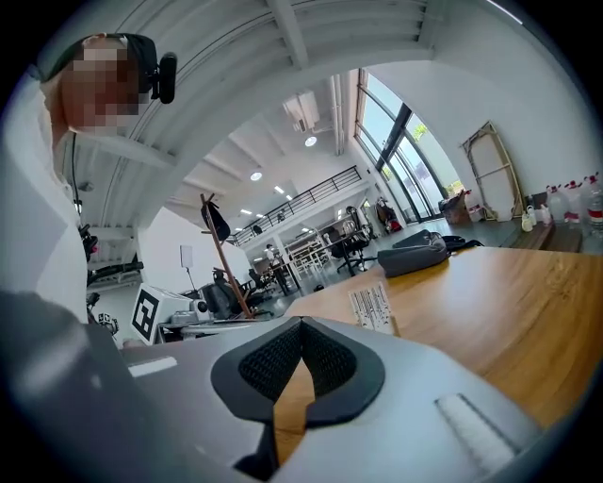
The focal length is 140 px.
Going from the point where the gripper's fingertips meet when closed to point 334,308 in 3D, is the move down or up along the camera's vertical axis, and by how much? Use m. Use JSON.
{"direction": "down", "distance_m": 0.233}

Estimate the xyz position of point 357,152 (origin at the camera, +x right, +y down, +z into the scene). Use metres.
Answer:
(2.333, -3.912, 5.175)

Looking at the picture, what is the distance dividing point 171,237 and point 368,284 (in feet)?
13.42

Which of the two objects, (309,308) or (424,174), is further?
(424,174)

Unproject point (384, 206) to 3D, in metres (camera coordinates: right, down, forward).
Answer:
(3.236, -1.527, 5.029)

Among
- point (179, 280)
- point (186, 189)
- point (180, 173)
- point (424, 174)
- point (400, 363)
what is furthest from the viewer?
point (186, 189)

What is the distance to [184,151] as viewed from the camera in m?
1.27

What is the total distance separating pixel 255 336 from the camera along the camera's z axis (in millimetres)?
72

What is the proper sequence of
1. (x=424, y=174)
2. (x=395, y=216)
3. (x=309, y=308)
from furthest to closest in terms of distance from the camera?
(x=395, y=216), (x=424, y=174), (x=309, y=308)

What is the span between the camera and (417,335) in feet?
0.76

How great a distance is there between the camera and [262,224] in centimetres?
614.8

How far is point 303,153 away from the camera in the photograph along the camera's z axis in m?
5.49

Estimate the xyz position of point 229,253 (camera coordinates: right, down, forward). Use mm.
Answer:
(-2538, 285, 4656)

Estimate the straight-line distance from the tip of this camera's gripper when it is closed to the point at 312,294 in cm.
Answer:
89.2

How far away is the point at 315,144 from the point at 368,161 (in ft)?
7.77

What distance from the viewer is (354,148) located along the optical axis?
5163 mm

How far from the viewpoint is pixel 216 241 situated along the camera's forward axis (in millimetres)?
828

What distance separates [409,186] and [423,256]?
473.5 centimetres

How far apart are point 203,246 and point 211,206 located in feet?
11.84

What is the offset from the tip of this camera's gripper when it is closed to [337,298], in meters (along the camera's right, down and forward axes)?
(0.189, 0.221, 0.588)

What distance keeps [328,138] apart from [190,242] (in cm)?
643.6

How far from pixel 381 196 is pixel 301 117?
167.55 inches

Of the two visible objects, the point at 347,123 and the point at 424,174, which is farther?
the point at 347,123

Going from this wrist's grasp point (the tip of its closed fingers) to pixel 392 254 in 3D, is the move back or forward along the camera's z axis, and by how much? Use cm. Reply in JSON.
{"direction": "forward", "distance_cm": 48.6}

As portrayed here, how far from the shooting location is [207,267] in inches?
132.74

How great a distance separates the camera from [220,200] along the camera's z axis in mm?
5706

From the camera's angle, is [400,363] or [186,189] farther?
[186,189]
